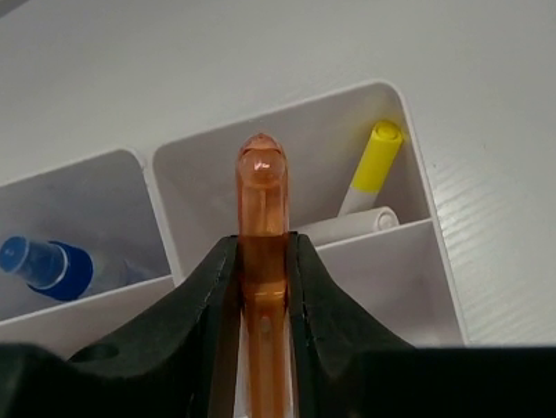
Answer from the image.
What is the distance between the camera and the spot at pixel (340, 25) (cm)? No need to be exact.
35cm

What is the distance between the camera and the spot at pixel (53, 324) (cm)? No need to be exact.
22cm

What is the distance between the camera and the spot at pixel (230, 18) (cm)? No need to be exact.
38cm

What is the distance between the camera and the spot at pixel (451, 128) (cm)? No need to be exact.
31cm

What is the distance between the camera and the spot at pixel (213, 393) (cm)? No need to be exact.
9cm

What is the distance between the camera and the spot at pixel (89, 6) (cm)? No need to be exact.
41cm

